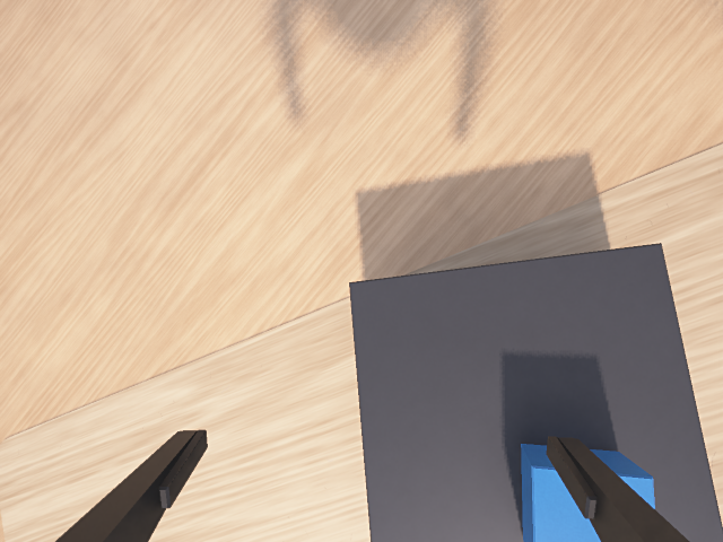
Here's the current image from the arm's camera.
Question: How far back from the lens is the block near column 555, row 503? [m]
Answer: 0.143 meters.

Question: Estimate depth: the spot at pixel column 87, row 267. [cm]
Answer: 32.4 centimeters.

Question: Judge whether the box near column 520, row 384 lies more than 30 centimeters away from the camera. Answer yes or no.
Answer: No.

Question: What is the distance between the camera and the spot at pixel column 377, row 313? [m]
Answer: 0.202 meters.

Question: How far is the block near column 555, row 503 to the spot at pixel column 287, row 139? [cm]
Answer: 25.2 centimeters.

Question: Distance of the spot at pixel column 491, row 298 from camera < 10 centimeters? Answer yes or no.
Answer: No.

